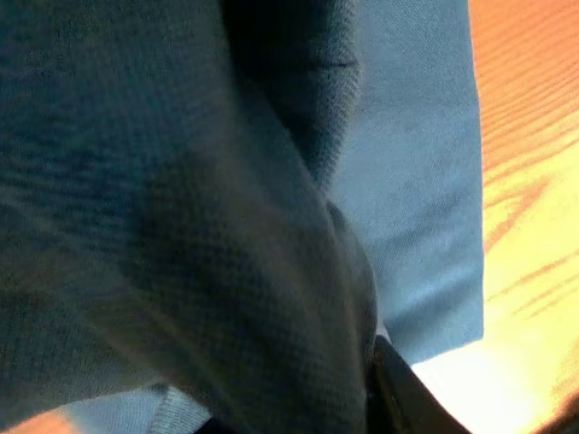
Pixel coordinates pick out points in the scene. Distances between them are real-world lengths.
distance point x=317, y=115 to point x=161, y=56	6.3 centimetres
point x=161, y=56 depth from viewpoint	10.1 centimetres
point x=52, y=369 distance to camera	14.5 centimetres
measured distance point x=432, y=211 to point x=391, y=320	6.5 centimetres
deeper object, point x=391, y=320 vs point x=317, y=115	point x=391, y=320
